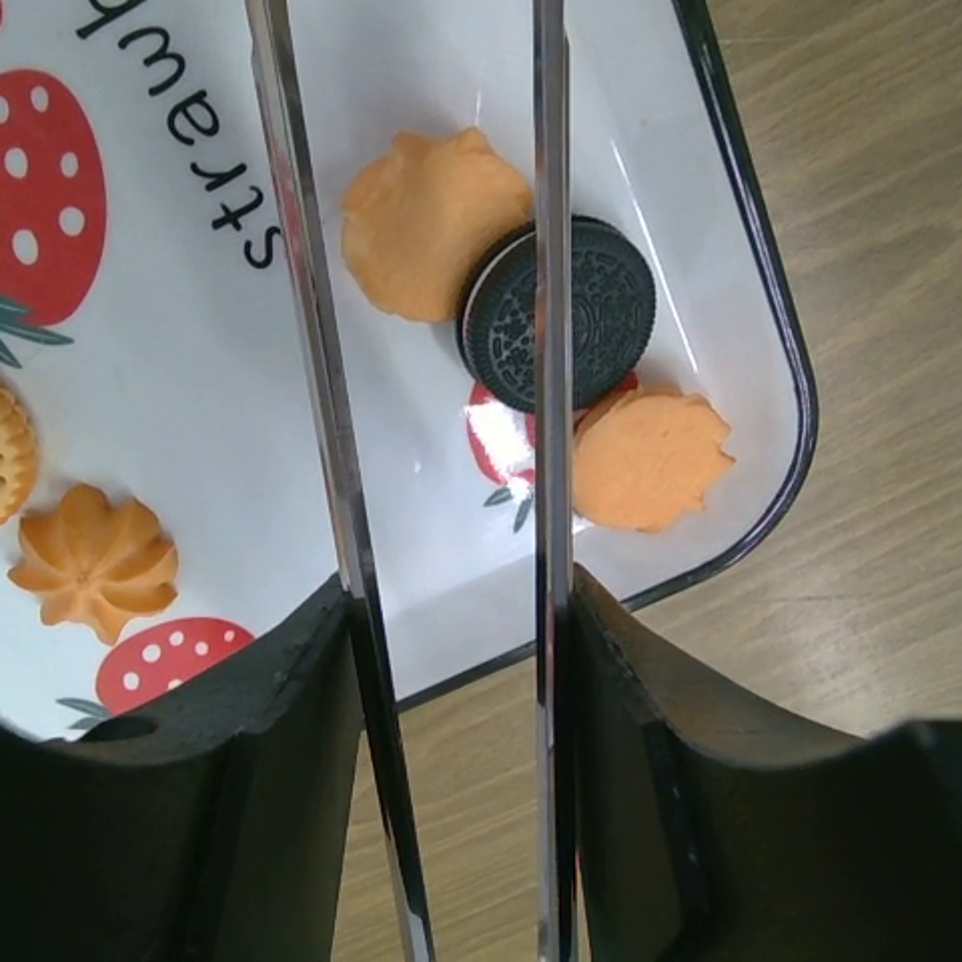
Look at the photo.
**In the camera's view, should the gripper head right or left to get from the orange cookie @ [433, 201] to the black cookie @ [612, 281]?**
Right.

**If this photo were mirrored by mistake, on which side of the black cookie @ [612, 281] would the orange cookie @ [433, 201] appear, left or right?**
Right.

